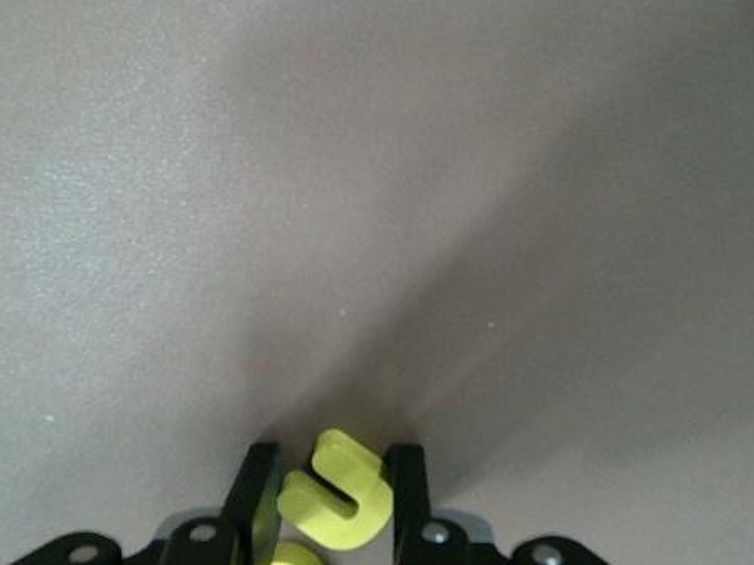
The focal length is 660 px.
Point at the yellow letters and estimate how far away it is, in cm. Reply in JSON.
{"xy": [328, 489], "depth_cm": 15.6}
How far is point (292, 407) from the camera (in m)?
0.15
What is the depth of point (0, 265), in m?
0.14
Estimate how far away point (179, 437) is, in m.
0.15
